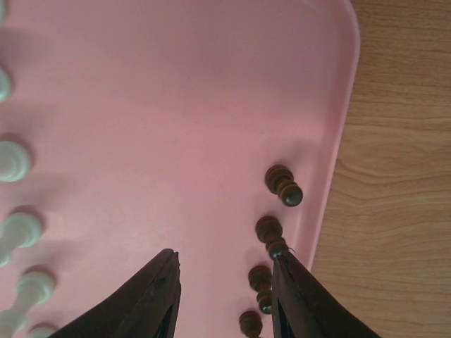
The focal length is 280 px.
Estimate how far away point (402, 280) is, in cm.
20.0
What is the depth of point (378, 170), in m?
0.165
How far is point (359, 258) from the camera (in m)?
0.187
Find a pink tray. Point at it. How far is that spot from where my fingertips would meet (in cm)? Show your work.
Where the fingertips would meet: at (228, 266), depth ≈ 9.5 cm
Pink tray: at (156, 109), depth ≈ 13.5 cm
Ahead = object depth - fingertip depth = 13.5 - 9.5 = 4.0 cm
Right of the fingertips ≈ -3.5 cm
Down from the fingertips ≈ -6.3 cm
Straight-line distance = √(ahead² + right² + down²) = √(4.0² + (-3.5)² + (-6.3)²) = 8.2 cm
